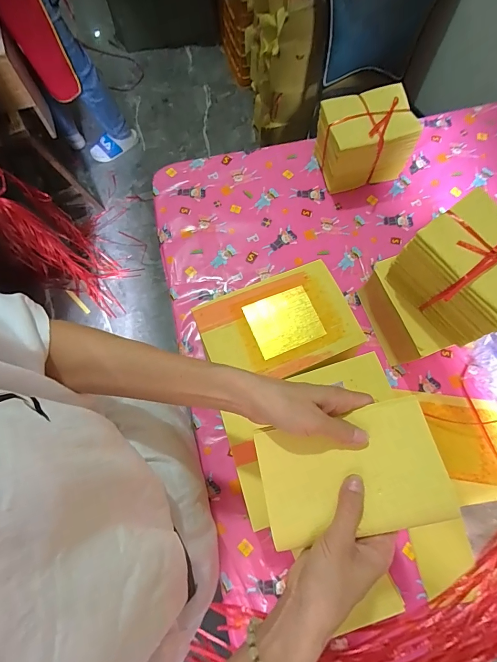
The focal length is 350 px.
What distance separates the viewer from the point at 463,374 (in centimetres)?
64.0

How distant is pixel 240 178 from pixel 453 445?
66.3 cm

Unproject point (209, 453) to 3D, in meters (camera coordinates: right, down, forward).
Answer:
(-0.067, 0.210, 0.600)

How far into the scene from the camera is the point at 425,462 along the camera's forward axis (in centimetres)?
31.1

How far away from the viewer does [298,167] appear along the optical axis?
2.516ft

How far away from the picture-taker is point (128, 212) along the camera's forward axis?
5.220 feet

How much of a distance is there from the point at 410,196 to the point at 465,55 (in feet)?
2.840

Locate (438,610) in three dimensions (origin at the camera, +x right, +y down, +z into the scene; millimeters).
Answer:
(285, 420, 528)

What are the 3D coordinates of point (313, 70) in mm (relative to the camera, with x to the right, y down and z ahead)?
(240, -958, 1288)

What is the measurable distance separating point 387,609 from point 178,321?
0.543 meters

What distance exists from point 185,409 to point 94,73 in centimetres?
142.5

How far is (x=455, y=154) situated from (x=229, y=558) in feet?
3.041

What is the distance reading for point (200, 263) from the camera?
70.8 centimetres

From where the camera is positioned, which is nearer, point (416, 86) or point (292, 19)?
point (292, 19)

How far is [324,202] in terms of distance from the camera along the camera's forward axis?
2.449 ft

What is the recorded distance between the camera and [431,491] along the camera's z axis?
0.301 m

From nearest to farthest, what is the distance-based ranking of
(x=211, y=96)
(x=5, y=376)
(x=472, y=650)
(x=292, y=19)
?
(x=5, y=376)
(x=472, y=650)
(x=292, y=19)
(x=211, y=96)

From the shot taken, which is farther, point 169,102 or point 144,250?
point 169,102

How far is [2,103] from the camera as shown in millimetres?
1171

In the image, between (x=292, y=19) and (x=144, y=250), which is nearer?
(x=292, y=19)

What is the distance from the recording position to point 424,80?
127.0 centimetres

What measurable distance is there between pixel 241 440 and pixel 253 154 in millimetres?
621

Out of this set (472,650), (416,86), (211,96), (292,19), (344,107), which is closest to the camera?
(472,650)
